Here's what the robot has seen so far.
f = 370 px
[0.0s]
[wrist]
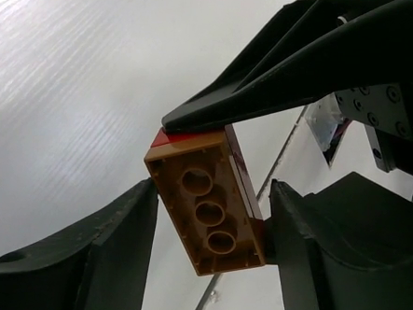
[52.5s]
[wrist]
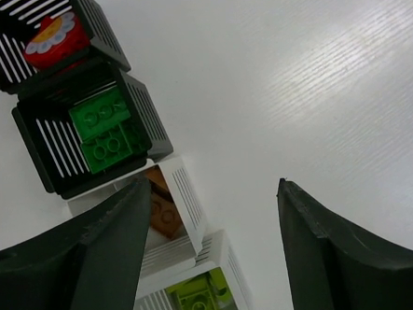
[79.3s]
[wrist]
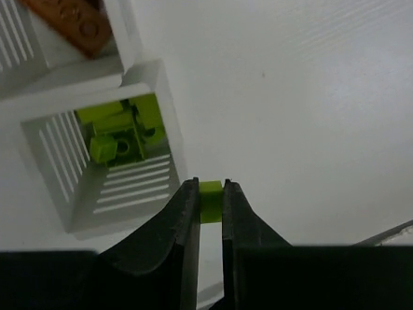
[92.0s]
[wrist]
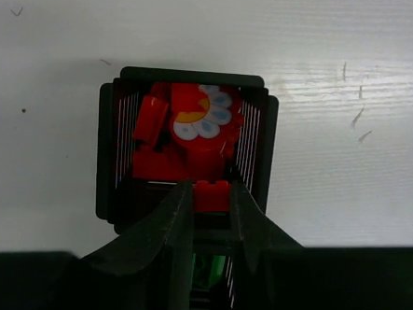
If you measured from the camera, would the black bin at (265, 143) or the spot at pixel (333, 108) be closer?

black bin at (265, 143)

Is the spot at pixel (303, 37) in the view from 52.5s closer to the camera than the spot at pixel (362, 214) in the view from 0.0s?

no

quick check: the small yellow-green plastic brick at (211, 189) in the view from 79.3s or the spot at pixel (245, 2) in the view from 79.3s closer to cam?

small yellow-green plastic brick at (211, 189) in the view from 79.3s

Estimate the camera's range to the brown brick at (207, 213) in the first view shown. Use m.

0.153

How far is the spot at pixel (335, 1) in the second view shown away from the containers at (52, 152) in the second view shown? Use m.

0.295

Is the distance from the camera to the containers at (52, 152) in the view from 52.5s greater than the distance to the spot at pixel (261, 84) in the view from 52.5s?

no

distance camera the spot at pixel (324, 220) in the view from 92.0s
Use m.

0.306

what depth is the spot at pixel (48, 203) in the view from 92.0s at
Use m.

0.293

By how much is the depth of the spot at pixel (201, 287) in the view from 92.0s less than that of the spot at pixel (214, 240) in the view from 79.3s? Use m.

0.080

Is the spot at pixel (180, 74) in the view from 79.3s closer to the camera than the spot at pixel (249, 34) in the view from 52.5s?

yes

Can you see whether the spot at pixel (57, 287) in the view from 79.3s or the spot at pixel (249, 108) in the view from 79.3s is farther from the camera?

spot at pixel (249, 108) in the view from 79.3s

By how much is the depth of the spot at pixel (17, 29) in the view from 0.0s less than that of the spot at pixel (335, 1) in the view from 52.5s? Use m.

0.086

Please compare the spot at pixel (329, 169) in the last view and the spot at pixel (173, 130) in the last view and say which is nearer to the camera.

spot at pixel (173, 130) in the last view

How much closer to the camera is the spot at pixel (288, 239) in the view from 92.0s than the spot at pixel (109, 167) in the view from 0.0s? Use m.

0.239

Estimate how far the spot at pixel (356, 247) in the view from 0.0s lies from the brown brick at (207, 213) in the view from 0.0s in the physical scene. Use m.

0.082

